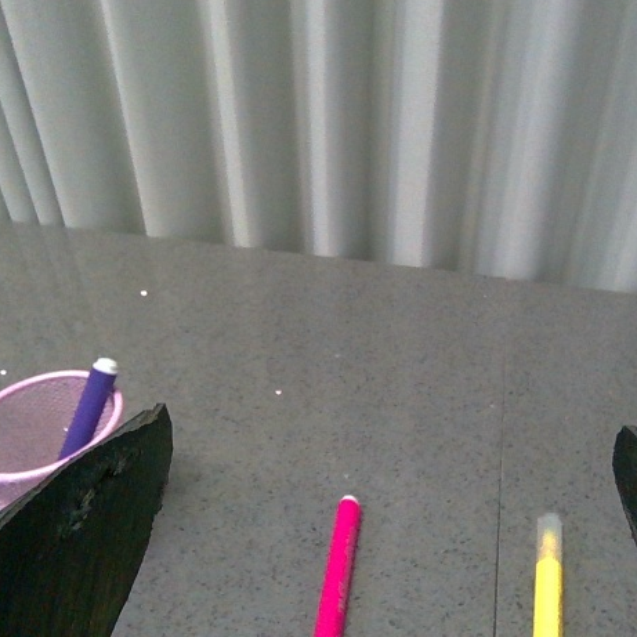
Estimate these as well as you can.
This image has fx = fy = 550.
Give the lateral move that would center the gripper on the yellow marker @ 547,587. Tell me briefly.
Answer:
Maybe 10.7cm to the right.
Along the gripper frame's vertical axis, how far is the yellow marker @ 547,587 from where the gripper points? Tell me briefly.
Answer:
Should be 23.0cm down.
